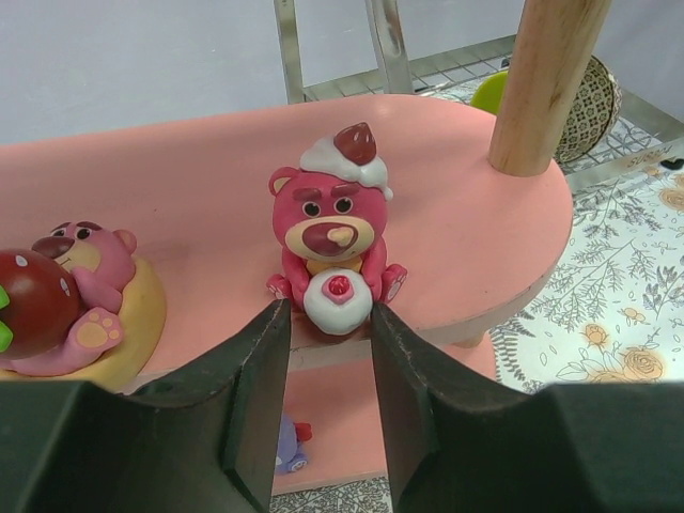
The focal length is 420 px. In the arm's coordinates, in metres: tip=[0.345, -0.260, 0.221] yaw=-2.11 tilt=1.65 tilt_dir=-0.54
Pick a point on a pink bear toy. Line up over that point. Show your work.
Pink bear toy: pixel (331, 200)
Going straight down, the gripper lands at: (329, 310)
Gap right in the picture ≈ 0.002 m
Gap up in the picture ≈ 0.006 m
Picture right, in the arm's axes = (cos(yaw), sin(yaw)) = (cos(-2.11), sin(-2.11)) = (-0.513, -0.858)
Picture up, in the arm's axes = (-sin(yaw), cos(yaw)) = (0.858, -0.513)
Move = gap right × picture right + gap up × picture up = 0.002 × (-0.513, -0.858) + 0.006 × (0.858, -0.513) = (0.004, -0.005) m
Target = tip + move = (0.345, -0.260) + (0.004, -0.005) = (0.349, -0.265) m
Distance to move = √(0.004² + (-0.005)²) = 0.006 m
Lined up before the move (within 0.02 m)? 0.006 < 0.02, so yes
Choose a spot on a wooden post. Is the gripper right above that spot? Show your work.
Wooden post: pixel (559, 29)
Going straight down, the gripper lands at: (329, 310)
Gap right in the picture ≈ 0.089 m
Gap up in the picture ≈ 0.080 m
Picture right, in the arm's axes = (cos(yaw), sin(yaw)) = (cos(-2.11), sin(-2.11)) = (-0.513, -0.858)
Picture up, in the arm's axes = (-sin(yaw), cos(yaw)) = (0.858, -0.513)
Move = gap right × picture right + gap up × picture up = 0.089 × (-0.513, -0.858) + 0.080 × (0.858, -0.513) = (0.023, -0.117) m
Target = tip + move = (0.345, -0.260) + (0.023, -0.117) = (0.368, -0.377) m
Distance to move = √(0.023² + (-0.117)²) = 0.119 m
Lined up (within 0.02 m)? 0.119 ≥ 0.02, so no
